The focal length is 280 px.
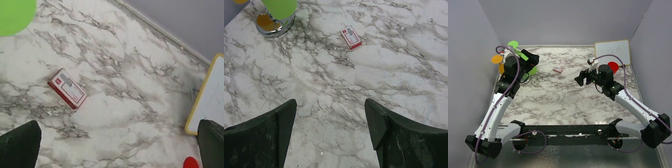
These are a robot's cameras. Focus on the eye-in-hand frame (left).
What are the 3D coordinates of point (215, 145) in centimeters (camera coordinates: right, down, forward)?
(4.4, 2.6, 11.6)

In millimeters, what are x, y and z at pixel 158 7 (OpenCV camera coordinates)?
(121, -198, 725)

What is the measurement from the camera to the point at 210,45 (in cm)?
84.7

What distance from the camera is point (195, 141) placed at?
0.740 metres

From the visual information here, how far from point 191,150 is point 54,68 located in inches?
16.56

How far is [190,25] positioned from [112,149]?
42.7 centimetres

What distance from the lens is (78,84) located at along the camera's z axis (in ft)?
1.787

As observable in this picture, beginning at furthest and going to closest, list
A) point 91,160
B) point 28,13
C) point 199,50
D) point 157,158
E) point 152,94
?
point 199,50 > point 152,94 > point 157,158 > point 91,160 > point 28,13

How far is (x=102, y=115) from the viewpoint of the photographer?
22.09 inches

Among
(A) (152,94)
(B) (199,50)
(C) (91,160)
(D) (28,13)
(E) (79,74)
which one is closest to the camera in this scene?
(D) (28,13)

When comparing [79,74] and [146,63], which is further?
[146,63]

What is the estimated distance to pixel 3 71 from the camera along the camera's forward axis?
0.459m

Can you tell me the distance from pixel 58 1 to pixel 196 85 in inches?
18.18

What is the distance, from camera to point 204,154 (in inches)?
5.23

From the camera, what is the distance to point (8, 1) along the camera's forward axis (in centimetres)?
22.4

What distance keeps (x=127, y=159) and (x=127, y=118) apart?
0.085 metres

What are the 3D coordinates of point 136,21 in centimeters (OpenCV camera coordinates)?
(6.3, -16.0, 71.5)

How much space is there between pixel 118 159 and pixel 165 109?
0.200 meters

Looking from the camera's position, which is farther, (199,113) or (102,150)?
(199,113)

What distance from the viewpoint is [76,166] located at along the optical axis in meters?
0.494

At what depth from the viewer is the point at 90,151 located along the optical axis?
52.1 cm

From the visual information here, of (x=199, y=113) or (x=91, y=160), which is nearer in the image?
(x=91, y=160)

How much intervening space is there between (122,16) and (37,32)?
240mm
